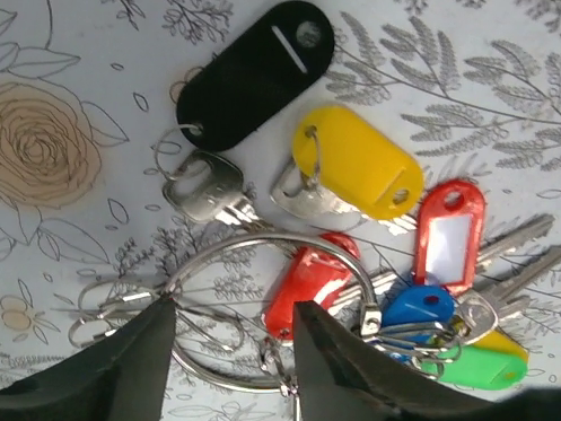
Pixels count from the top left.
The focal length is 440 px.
- From this view, does the yellow key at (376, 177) appear narrower than 4.6 cm?
a. No
b. Yes
- b. Yes
- Please state how far the red tag at (450, 217) has to travel left/right, up/down and forward/back, in directions relative to the camera, to get to the yellow key at (376, 177).
a. left by 2.9 cm, up by 1.1 cm and back by 1.1 cm
b. right by 2.9 cm, up by 1.1 cm and back by 1.1 cm
- a. left by 2.9 cm, up by 1.1 cm and back by 1.1 cm
